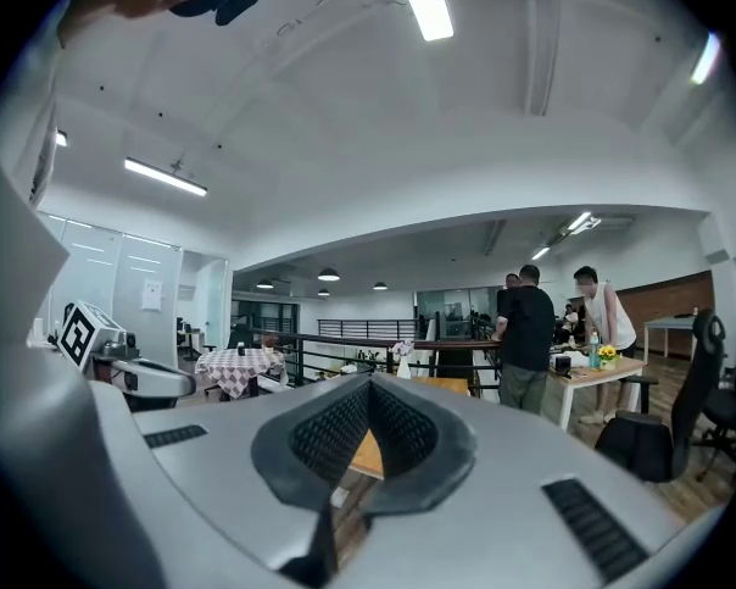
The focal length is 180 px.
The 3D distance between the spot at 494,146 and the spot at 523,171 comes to 0.4 m.
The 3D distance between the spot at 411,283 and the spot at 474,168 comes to 5.2 m.
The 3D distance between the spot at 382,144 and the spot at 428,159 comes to 0.7 m.
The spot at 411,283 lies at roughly 6.6 m from the camera.
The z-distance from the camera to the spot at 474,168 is 1.5 m.
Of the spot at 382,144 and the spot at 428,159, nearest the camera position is the spot at 428,159.
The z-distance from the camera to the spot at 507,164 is 1.3 m.
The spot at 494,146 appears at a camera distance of 1.4 m.
